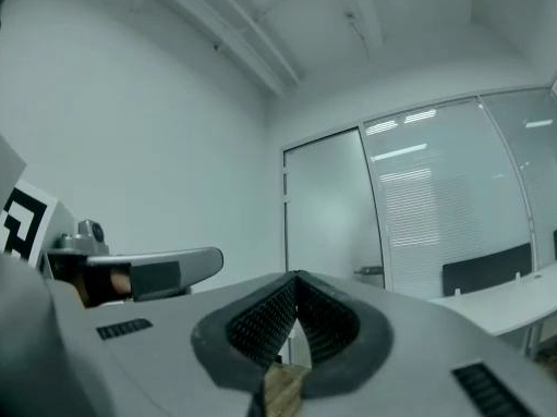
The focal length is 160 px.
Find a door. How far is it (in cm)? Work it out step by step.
Pixel: (326, 215)
Opposite edges: (284, 214), (374, 206)
Size in the image = sqrt((374 - 284)**2 + (214 - 206)**2) = 90 px
True size ~ 88.3 cm
Depth = focal length * true size / size in the image = 160 * 88.3 / 90 = 157.0 cm
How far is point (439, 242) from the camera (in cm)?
103.2
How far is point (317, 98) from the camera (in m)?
1.885
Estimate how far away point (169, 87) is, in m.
0.981
